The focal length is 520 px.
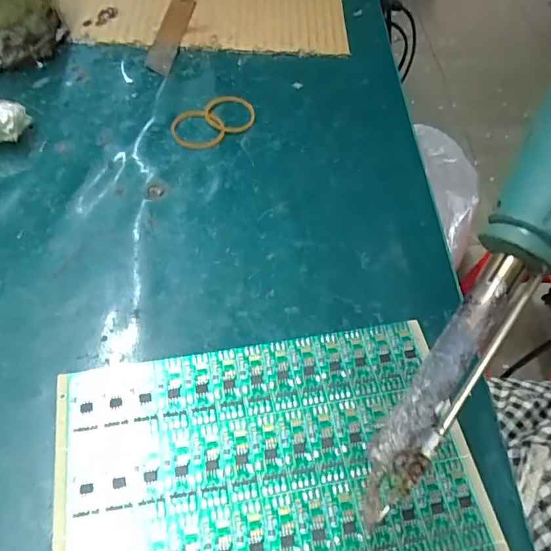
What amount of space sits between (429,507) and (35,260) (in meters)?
0.213

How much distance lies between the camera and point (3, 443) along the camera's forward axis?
0.207 m

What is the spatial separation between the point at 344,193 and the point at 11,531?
0.226m

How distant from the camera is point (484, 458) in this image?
215 mm

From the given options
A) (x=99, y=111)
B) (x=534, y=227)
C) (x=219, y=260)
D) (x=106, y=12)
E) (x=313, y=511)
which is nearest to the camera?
(x=534, y=227)

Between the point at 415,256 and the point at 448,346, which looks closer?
the point at 448,346

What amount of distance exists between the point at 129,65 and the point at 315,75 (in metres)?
0.126

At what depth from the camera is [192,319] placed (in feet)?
0.806

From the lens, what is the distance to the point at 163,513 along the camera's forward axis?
195mm

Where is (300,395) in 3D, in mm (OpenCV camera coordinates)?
(11, 52, 225)

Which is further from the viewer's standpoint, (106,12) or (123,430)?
(106,12)

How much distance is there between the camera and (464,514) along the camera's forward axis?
0.202 meters

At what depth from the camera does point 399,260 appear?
0.270 metres

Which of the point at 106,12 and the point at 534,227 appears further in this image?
the point at 106,12

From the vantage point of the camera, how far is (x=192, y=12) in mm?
373

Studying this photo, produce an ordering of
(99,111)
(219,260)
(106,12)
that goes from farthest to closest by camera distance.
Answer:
(106,12), (99,111), (219,260)

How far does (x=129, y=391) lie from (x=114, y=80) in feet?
0.713

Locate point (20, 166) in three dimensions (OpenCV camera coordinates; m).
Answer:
(-0.143, -0.061, 0.290)

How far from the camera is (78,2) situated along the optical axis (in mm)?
368

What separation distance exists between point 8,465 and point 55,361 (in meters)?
0.045

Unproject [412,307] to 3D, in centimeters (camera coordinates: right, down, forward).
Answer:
(6.8, 1.6, 25.5)

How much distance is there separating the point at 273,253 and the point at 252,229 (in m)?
0.019

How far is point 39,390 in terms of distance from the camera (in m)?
0.218
